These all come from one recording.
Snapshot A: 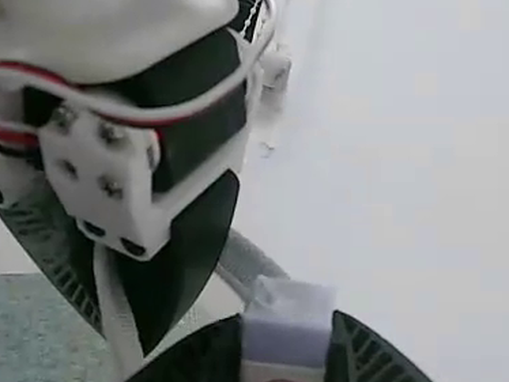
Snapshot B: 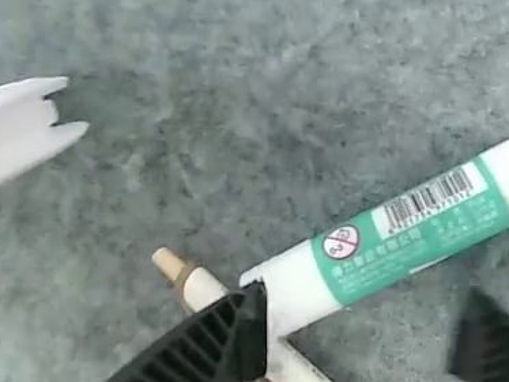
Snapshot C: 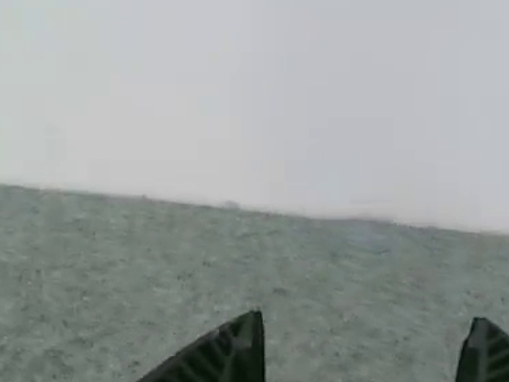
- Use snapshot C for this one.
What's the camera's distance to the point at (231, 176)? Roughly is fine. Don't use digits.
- fifty centimetres
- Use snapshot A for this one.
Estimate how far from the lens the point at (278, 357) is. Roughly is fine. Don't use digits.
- twelve centimetres
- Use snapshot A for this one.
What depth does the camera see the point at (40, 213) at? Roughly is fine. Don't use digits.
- thirteen centimetres
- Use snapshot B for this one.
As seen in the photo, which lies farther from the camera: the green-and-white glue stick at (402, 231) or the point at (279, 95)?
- the point at (279, 95)
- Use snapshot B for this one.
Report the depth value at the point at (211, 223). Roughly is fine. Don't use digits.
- nineteen centimetres
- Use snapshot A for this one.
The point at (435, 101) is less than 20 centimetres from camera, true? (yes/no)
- no
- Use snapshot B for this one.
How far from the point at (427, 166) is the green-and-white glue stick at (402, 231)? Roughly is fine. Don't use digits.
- three centimetres
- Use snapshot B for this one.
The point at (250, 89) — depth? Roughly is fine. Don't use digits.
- nineteen centimetres
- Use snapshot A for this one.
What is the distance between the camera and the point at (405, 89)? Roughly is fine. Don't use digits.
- fifty centimetres
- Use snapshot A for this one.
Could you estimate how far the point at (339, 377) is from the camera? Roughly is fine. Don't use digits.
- eleven centimetres
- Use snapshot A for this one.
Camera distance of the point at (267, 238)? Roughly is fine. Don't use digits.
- fifty-eight centimetres
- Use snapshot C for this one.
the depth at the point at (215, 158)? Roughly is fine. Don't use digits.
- forty-nine centimetres
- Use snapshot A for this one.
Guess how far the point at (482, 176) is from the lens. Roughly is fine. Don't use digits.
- forty-five centimetres
